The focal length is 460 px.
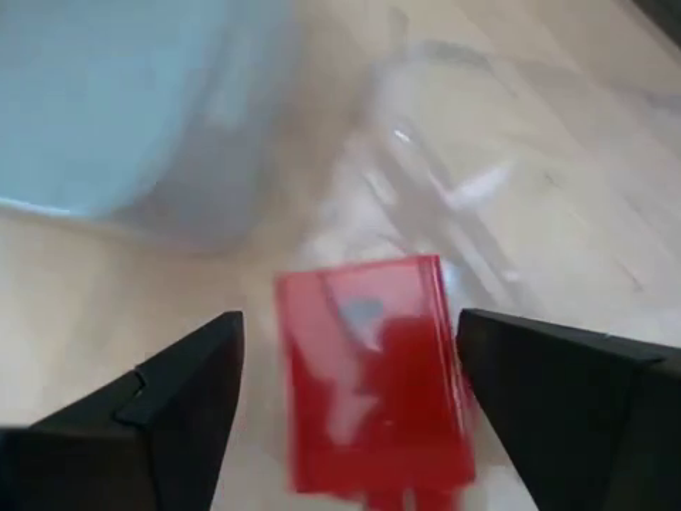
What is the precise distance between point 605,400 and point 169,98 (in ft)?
0.665

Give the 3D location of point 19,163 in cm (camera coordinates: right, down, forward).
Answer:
(-15.6, -4.4, 21.3)

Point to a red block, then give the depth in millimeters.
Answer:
(379, 372), 123 millimeters

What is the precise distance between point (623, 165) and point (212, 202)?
14.9cm

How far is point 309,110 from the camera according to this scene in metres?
0.197

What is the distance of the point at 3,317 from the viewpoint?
198 mm

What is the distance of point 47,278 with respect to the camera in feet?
0.651

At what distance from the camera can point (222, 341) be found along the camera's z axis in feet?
0.283

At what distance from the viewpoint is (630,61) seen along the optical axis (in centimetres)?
18.2

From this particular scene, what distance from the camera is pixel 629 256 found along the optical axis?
0.167 metres

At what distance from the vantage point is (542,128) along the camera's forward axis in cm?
18.1

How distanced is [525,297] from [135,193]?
0.133 metres

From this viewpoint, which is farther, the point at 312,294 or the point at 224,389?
the point at 312,294

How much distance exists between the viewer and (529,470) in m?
0.084

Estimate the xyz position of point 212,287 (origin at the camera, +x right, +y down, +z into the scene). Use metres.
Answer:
(-0.053, 0.013, 0.187)

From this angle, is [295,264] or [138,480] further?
[295,264]

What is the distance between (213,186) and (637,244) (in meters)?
0.149

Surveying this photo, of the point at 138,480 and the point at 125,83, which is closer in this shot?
the point at 138,480
